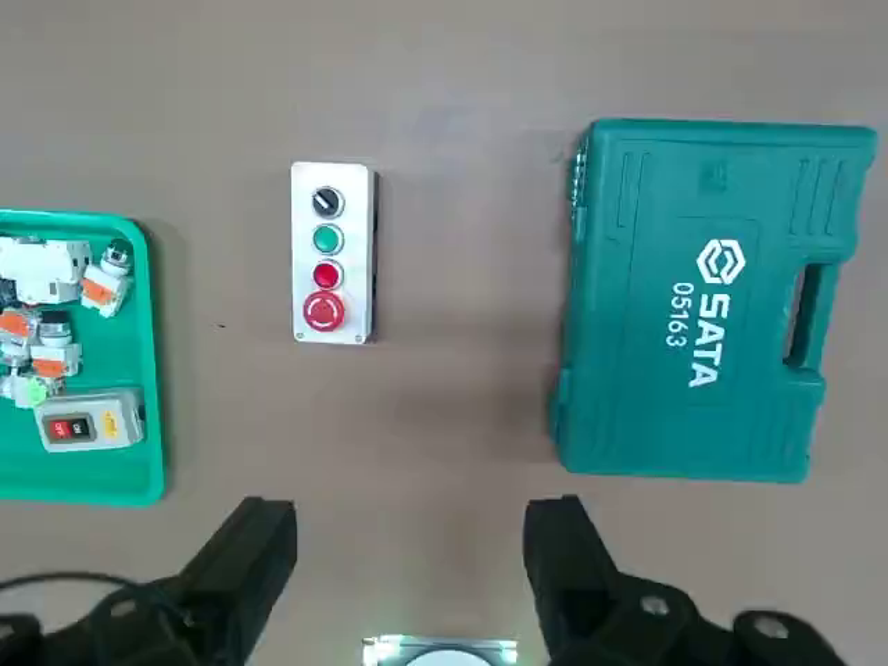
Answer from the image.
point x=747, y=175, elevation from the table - 7 cm.
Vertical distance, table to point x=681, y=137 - 7 cm.
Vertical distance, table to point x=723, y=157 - 7 cm.
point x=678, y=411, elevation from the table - 8 cm.
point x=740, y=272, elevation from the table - 7 cm.
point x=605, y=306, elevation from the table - 7 cm.
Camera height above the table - 57 cm.
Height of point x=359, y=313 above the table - 7 cm.
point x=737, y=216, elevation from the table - 7 cm.
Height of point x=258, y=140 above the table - 0 cm.
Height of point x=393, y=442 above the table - 0 cm.
